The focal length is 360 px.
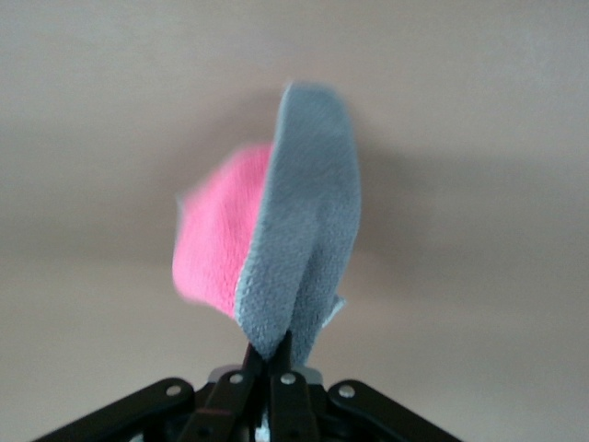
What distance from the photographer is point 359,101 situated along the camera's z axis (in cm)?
30.6

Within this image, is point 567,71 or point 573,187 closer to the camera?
point 567,71

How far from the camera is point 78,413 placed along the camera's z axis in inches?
16.47

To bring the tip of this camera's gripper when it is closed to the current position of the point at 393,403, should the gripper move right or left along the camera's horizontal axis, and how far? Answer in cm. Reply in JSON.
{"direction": "right", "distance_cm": 3.9}

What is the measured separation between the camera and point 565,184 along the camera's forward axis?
1.087 ft

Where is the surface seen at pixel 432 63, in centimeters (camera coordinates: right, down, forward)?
(11.3, -13.3, 29.6)

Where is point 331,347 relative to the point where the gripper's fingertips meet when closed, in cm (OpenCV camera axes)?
(4.9, 7.8, 22.6)

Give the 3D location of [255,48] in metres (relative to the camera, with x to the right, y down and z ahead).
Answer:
(-0.034, -0.143, 0.291)

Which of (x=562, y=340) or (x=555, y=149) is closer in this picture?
(x=555, y=149)

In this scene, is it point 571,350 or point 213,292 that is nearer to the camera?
point 213,292

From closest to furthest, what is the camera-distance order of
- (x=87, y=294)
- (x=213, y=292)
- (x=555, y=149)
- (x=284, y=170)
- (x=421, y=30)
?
(x=284, y=170) → (x=213, y=292) → (x=421, y=30) → (x=555, y=149) → (x=87, y=294)

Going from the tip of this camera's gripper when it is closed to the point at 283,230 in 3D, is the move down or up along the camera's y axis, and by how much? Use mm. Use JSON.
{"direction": "up", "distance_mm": 55}

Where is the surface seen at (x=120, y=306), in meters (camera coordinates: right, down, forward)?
(-0.185, 0.088, 0.371)

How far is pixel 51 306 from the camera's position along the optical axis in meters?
0.370

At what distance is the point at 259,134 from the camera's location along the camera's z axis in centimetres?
31.5

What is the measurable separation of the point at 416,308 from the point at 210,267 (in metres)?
0.223

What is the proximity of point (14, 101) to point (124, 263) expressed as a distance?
0.555 ft

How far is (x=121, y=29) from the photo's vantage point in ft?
0.938

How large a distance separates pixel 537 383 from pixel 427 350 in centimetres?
14.2

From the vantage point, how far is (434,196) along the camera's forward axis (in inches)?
13.29

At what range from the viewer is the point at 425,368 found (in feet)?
1.314

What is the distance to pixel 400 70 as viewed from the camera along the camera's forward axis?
29.8 centimetres

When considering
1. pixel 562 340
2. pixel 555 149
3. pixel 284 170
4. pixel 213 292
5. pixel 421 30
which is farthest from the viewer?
pixel 562 340

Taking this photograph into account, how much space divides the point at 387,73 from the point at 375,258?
0.172 meters

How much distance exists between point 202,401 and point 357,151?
0.255 meters

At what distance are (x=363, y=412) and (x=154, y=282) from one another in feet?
1.018

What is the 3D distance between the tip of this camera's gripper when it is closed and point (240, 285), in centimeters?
3.6
